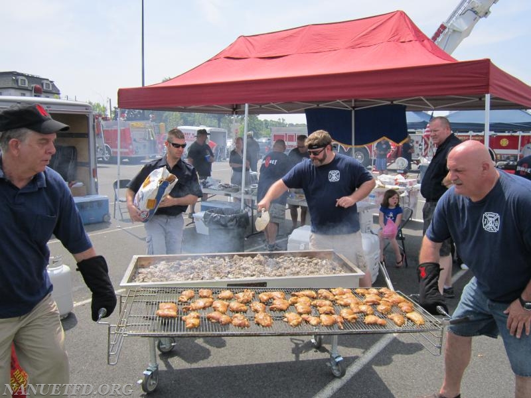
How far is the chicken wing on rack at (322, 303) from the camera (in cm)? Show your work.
Endpoints: (311, 303), (332, 303)
Actual span ≈ 16.8 cm
Span in the image = 332 - 311 = 21 px
Focal length ≈ 390 px
Distance from the camera = focal length · actual span / span in the image = 390 · 16.8 / 21 = 312.0 cm
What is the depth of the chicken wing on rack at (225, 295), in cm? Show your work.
Endpoints: (218, 294), (233, 296)
Actual span ≈ 12.9 cm
Span in the image = √((233 - 218)² + (296 - 294)²) = 15 px
Distance from the camera = focal length · actual span / span in the image = 390 · 12.9 / 15 = 335.4 cm
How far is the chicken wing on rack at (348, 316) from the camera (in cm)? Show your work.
Endpoints: (340, 309), (355, 321)
Actual span ≈ 14.0 cm
Span in the image = √((355 - 340)² + (321 - 309)²) = 19 px
Distance from the camera = focal length · actual span / span in the image = 390 · 14.0 / 19 = 287.4 cm
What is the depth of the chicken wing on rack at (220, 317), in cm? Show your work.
Endpoints: (206, 314), (231, 321)
Actual span ≈ 18.3 cm
Span in the image = √((231 - 206)² + (321 - 314)²) = 26 px
Distance from the camera = focal length · actual span / span in the image = 390 · 18.3 / 26 = 274.5 cm
